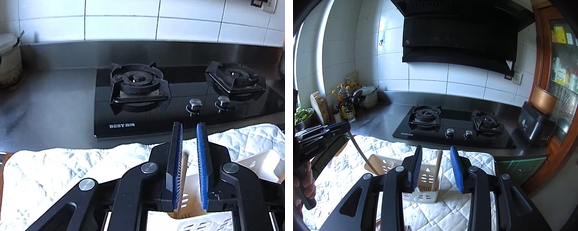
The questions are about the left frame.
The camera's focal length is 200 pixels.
**Is the separation between the surface at <48, 54> and the camera under 200 cm?**
Yes.

**Looking at this photo, what's the depth of the surface at <165, 28> (centimetres)? Just the number.**
86.6

**Which is the far one, the surface at <143, 148> or the surface at <253, 166>?**
surface at <143, 148>

